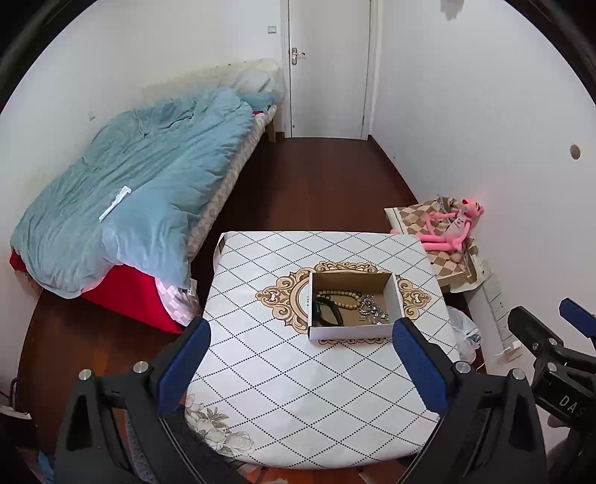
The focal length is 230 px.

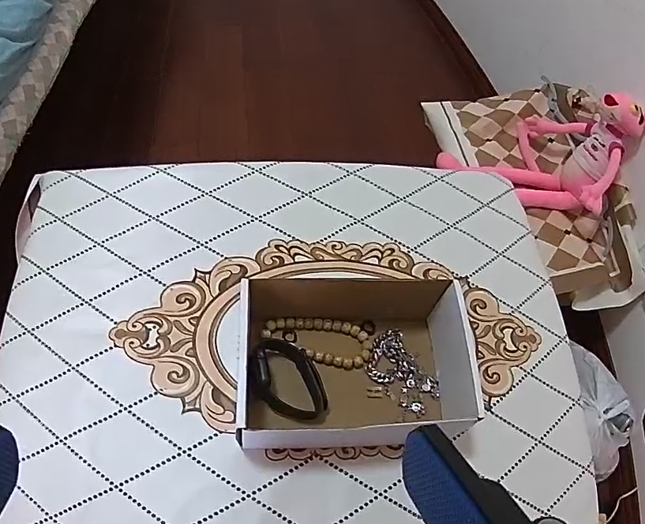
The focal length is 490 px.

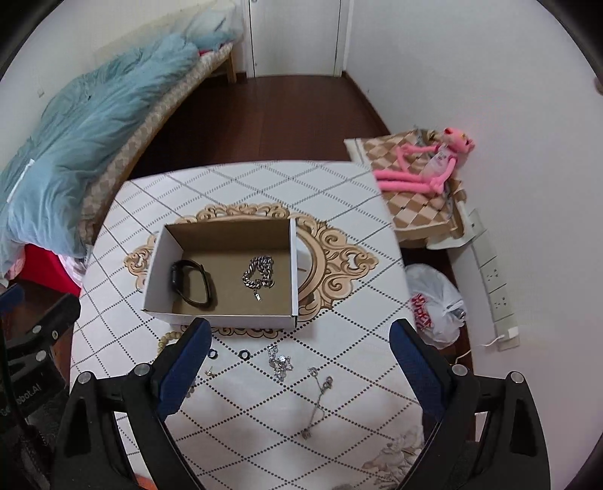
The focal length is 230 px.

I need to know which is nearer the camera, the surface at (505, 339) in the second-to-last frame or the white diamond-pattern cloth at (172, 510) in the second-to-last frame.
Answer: The white diamond-pattern cloth at (172, 510) in the second-to-last frame
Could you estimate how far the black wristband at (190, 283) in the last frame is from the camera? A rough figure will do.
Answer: 31 cm
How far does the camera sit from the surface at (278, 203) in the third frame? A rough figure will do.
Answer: 38 cm
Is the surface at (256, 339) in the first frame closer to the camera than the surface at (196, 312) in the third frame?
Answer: No
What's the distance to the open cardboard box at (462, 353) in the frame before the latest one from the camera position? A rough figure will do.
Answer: 38 cm
